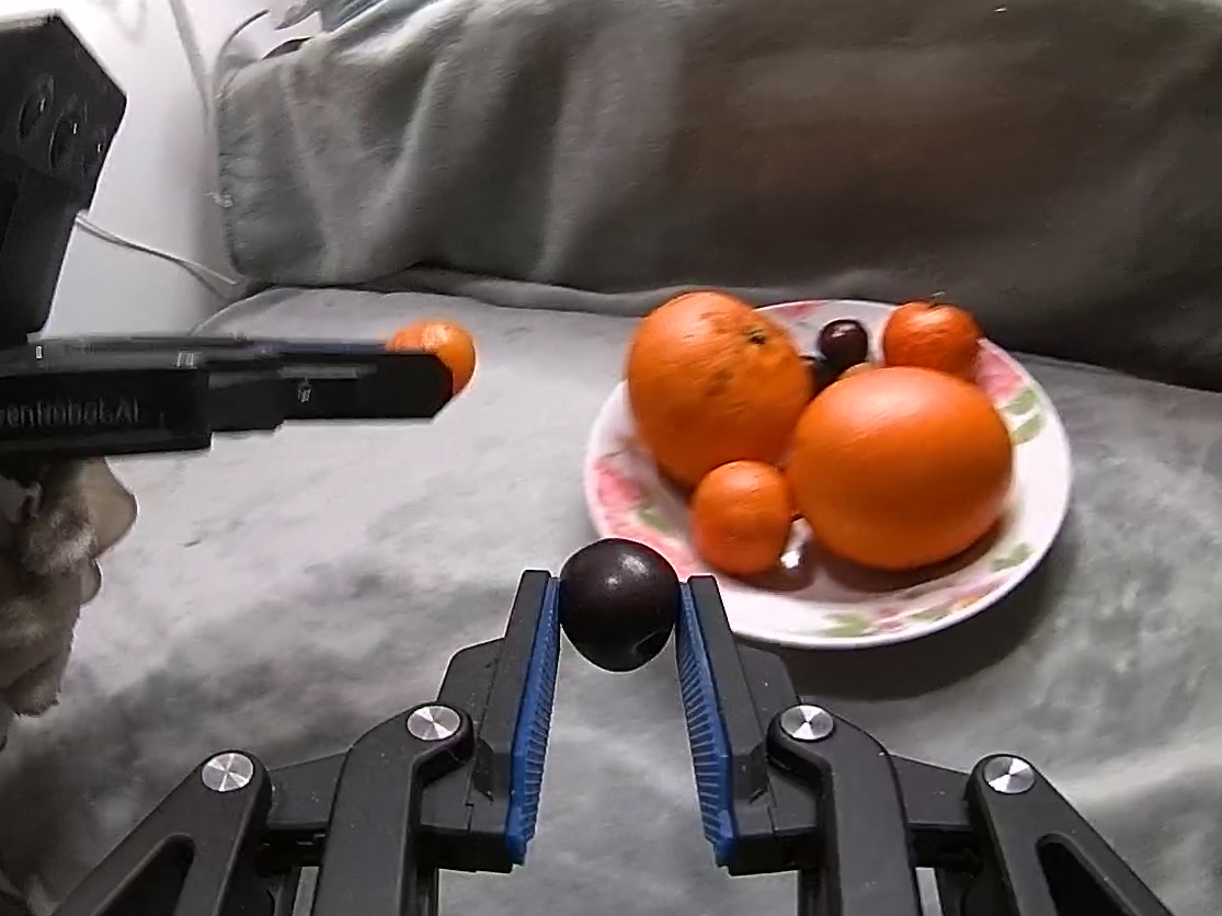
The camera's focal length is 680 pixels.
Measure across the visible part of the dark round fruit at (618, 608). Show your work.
True size ~ 2.5 cm
Opposite edges: (618, 539), (618, 672)
Apparent size = 672 - 539 = 133 px
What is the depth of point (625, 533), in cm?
22.1
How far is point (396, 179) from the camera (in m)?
0.397
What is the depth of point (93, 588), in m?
0.156
